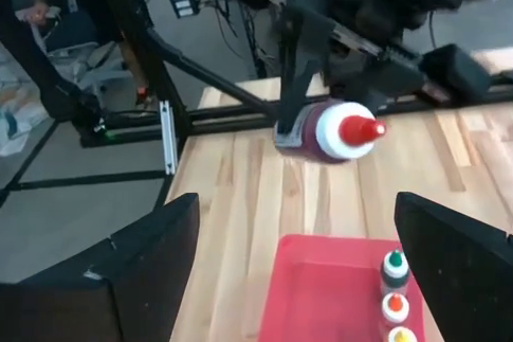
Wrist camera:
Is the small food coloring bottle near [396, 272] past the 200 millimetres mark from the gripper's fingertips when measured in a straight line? Yes
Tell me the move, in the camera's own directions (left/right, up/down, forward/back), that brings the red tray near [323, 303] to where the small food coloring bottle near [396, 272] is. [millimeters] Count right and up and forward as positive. (72, 72, -84)
